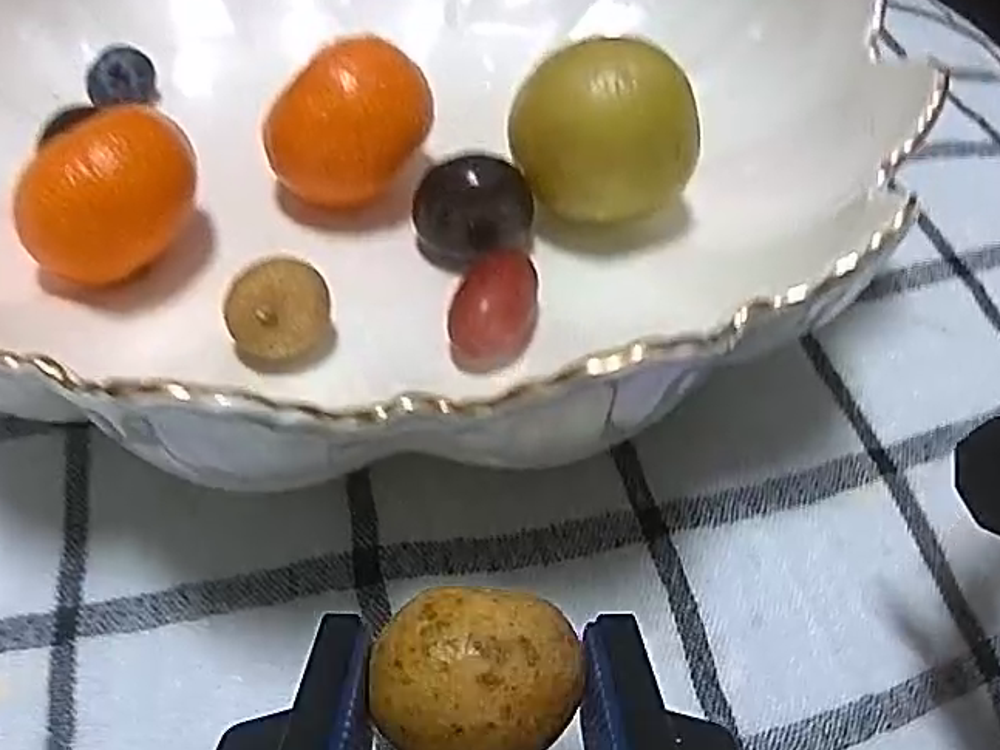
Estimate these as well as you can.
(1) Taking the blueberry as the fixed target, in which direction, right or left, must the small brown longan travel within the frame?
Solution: Left
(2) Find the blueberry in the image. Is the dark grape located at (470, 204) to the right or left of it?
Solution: Right
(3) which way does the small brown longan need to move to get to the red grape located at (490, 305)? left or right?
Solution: Right
